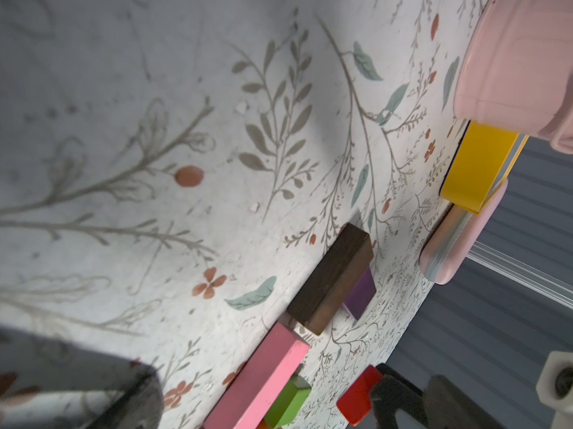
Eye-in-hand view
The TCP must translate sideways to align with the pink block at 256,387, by two centimetres left.
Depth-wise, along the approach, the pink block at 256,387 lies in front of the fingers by three centimetres.
